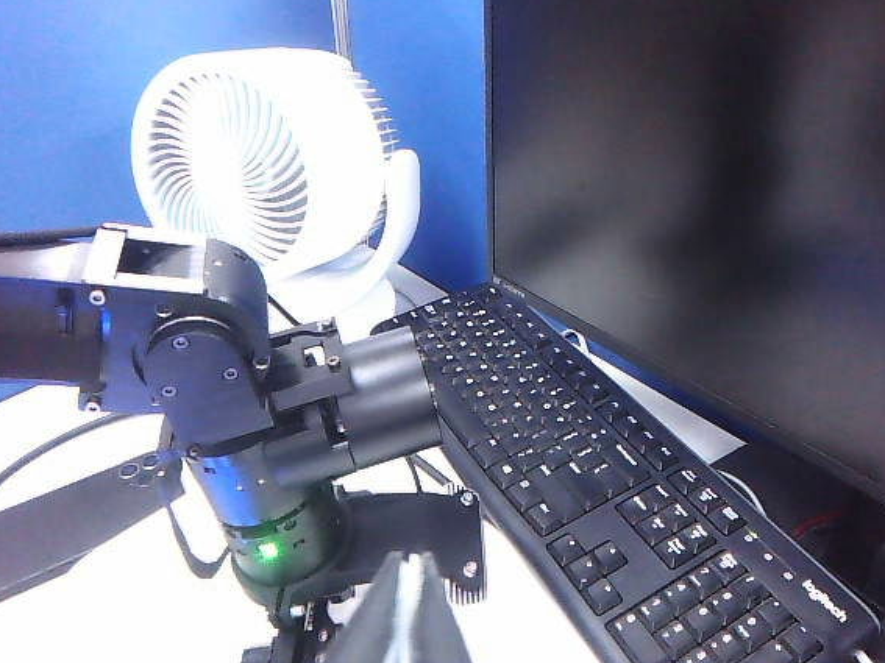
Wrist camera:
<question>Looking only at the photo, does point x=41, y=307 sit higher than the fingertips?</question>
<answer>Yes.</answer>
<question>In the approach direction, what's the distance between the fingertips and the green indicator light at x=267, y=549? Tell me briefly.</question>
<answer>14.7 cm more.</answer>
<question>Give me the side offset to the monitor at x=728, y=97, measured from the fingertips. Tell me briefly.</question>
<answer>Best guess: 12.3 cm to the right.</answer>
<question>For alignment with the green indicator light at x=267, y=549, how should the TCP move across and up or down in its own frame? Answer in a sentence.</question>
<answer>You'd move 8.7 cm to the left and 18.5 cm down.</answer>
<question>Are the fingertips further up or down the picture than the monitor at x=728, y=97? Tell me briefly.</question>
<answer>In the picture, the fingertips appear further down.</answer>
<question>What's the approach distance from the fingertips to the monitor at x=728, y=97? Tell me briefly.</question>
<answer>Roughly 27.7 cm.</answer>
